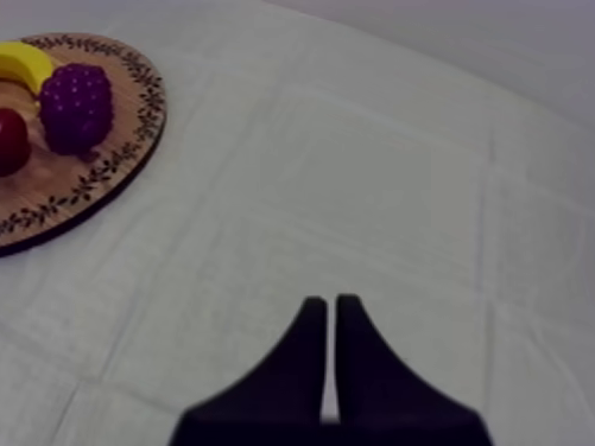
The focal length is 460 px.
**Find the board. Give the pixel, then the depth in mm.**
<77, 190>, 328 millimetres

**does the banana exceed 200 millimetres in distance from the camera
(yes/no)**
yes

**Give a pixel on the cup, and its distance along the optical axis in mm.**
cup not visible

